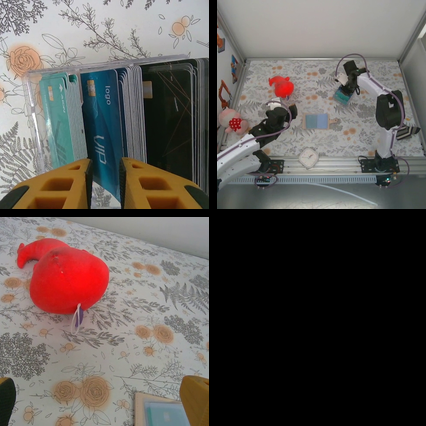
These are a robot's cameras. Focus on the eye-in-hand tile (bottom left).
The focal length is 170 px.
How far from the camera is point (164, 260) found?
487 mm

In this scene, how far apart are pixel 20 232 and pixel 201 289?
473mm

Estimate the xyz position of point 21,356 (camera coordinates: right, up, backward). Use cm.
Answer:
(-12.0, -5.0, -24.1)

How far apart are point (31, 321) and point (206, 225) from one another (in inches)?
22.94

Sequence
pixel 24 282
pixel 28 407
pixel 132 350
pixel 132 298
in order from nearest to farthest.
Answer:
pixel 28 407 → pixel 132 350 → pixel 24 282 → pixel 132 298

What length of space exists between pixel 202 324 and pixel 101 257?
0.276m

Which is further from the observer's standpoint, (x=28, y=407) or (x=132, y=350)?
(x=132, y=350)

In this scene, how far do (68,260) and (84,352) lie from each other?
13.9cm

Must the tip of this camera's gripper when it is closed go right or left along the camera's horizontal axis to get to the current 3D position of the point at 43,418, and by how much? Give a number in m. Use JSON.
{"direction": "left", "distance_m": 0.072}

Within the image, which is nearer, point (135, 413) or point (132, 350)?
point (135, 413)

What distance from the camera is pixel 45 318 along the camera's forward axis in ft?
0.937

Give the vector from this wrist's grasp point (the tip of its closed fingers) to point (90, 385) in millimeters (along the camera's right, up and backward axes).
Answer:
(-16, -57, -151)

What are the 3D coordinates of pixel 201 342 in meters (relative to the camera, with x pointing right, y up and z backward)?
(0.190, -0.042, -0.348)

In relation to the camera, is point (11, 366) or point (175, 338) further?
point (175, 338)

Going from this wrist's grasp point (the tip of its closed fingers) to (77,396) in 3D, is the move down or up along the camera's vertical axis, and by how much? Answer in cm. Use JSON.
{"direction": "down", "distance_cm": 6.7}

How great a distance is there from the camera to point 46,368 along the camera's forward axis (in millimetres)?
241

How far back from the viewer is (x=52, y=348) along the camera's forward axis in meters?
0.259

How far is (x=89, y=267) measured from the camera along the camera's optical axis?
0.239 metres

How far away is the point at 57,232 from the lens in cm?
43.8

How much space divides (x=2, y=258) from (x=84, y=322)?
221 mm

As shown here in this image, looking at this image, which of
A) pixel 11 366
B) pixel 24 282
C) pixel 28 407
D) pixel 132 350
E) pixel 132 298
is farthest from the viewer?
pixel 132 298

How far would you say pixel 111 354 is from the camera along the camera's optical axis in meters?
0.281

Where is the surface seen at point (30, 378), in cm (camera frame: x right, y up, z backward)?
(-10.2, -7.8, -22.8)

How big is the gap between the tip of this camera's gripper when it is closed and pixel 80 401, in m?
0.156

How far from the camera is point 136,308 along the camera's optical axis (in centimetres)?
35.5

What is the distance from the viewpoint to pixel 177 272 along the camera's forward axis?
1.545 feet

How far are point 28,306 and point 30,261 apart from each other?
0.120m
